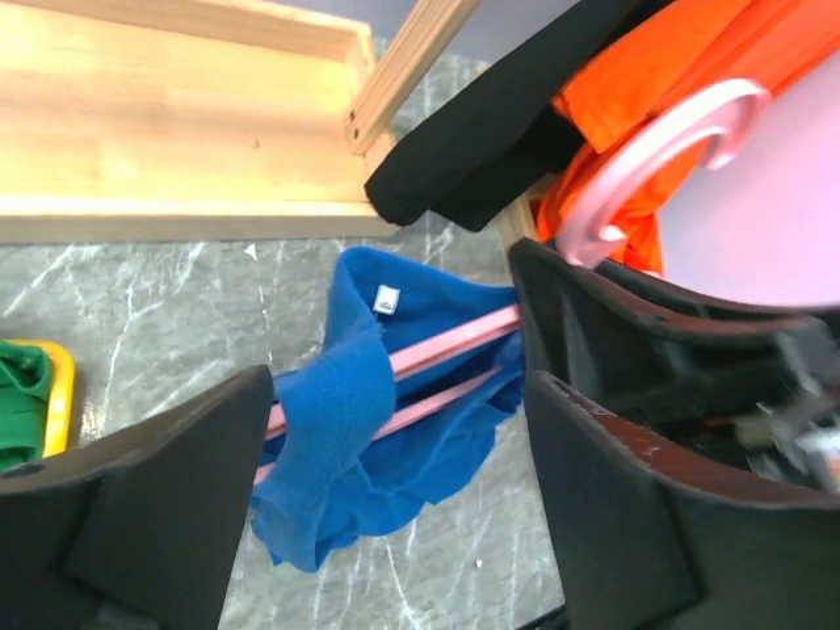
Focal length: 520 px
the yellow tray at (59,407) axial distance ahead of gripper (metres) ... 0.082
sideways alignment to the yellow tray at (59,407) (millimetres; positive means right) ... -230
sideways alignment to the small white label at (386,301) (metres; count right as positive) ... -0.013
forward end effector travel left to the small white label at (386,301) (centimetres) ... 10.2
